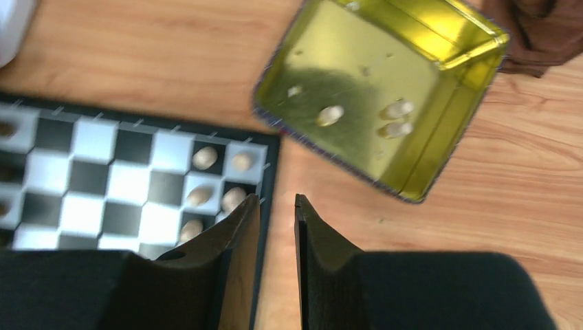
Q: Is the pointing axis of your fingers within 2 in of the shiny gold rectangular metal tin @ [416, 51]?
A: no
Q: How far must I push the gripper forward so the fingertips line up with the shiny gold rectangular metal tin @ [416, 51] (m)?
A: 0.194 m
